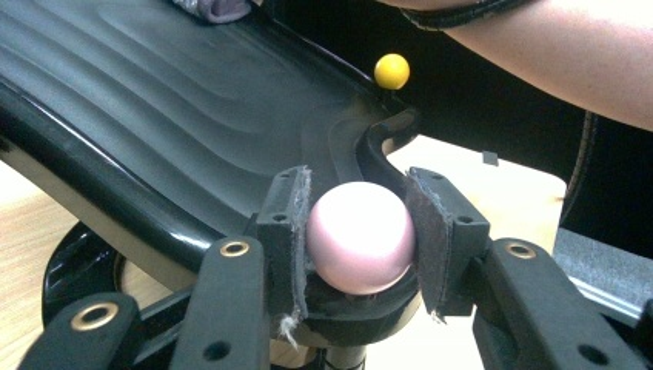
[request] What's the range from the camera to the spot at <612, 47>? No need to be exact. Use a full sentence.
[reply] The distance from the camera to the spot at <612, 47> is 21 cm.
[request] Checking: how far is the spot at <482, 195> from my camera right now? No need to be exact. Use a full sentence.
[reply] The spot at <482, 195> sits 39 cm from the camera.
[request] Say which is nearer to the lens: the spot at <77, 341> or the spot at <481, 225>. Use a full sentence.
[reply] Checking the spot at <77, 341> against the spot at <481, 225>, the one with less depth is the spot at <77, 341>.
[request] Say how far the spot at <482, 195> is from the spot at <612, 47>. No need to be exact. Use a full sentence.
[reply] The distance separating the spot at <482, 195> and the spot at <612, 47> is roughly 21 cm.
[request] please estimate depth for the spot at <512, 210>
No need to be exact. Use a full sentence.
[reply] The spot at <512, 210> appears at a camera distance of 37 cm.
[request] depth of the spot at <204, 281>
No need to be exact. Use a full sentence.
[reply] The camera is separated from the spot at <204, 281> by 6 cm.
